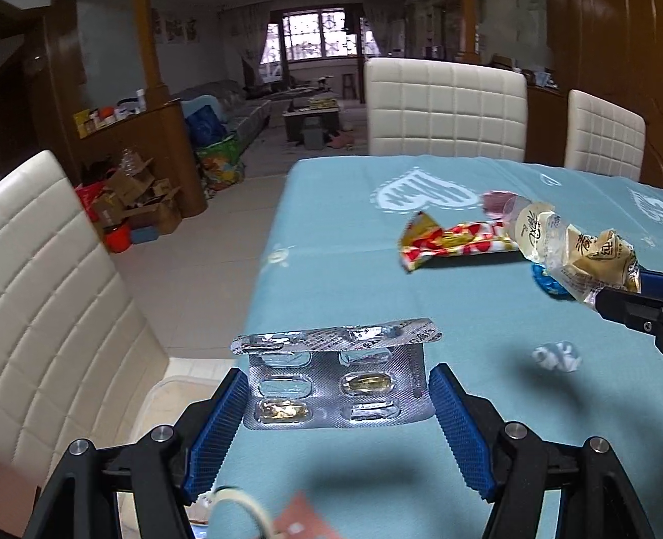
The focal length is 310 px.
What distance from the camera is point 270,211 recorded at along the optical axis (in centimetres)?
204.3

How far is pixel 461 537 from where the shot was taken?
0.384ft

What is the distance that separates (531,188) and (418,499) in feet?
1.658

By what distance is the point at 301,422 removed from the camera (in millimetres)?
107

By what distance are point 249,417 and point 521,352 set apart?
0.214 m

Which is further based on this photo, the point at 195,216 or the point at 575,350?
the point at 195,216

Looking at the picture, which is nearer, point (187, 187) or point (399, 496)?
point (399, 496)

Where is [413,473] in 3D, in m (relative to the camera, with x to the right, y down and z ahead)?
(0.049, 0.123, 0.156)

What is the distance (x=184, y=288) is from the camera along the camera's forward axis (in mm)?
1505

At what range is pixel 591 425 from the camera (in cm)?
15.0

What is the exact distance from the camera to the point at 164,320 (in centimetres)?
133.8

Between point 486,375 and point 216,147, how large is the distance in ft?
8.332

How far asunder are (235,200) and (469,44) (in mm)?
1977

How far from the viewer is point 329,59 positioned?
4.756 m

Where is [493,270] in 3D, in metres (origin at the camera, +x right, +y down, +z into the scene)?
(0.166, -0.001, 0.292)

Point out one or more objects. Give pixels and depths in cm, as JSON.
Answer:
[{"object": "silver blister pack", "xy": [339, 375], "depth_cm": 11.7}]

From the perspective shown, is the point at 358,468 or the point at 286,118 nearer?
the point at 358,468

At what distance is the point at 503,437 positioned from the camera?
0.064 m
